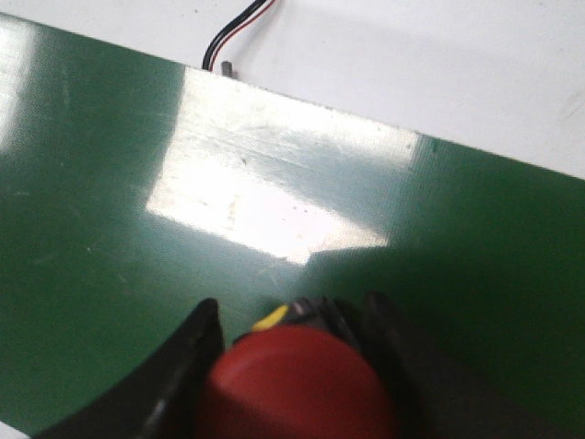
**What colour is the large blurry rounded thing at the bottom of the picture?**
Dark red

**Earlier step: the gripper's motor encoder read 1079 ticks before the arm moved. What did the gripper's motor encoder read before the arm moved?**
It read 1079 ticks.

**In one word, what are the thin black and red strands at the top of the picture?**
Wires

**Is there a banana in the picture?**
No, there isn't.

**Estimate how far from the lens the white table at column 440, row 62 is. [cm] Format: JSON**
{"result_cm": 23.6}

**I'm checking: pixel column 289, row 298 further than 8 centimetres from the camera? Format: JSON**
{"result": true}

